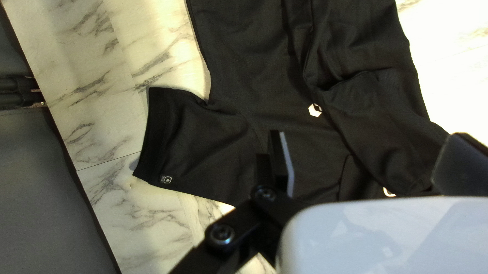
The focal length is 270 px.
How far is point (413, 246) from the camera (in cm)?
6.4
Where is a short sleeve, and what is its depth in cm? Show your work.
Pixel: (203, 147)
Edge pixels: (186, 193), (209, 105)
Size in pixels = sqrt((209 - 186)**2 + (193 - 105)**2) = 91 px
True size ~ 15.1 cm
Distance from the camera = focal length * true size / size in pixels = 270 * 15.1 / 91 = 44.8 cm
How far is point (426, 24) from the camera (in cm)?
38.3
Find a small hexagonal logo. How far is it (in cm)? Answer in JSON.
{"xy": [315, 110], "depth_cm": 41.8}
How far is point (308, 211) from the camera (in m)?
0.076
